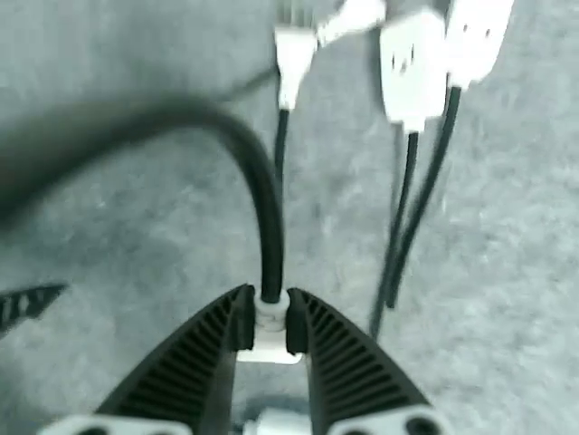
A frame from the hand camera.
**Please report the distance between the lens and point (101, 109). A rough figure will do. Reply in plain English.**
About 252mm from the camera.

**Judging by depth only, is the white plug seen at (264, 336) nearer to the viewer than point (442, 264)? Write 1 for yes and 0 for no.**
1

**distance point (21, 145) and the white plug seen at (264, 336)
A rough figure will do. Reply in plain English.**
Estimated: 228mm.

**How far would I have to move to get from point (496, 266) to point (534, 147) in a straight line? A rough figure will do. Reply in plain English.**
They're about 69mm apart.

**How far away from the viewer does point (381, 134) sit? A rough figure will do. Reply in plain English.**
235mm.

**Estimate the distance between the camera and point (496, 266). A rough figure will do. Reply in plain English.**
Approximately 226mm.

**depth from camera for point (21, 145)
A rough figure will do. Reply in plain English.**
Somewhere near 257mm.

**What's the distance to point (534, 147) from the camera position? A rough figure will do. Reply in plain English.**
The camera is 227mm from point (534, 147).

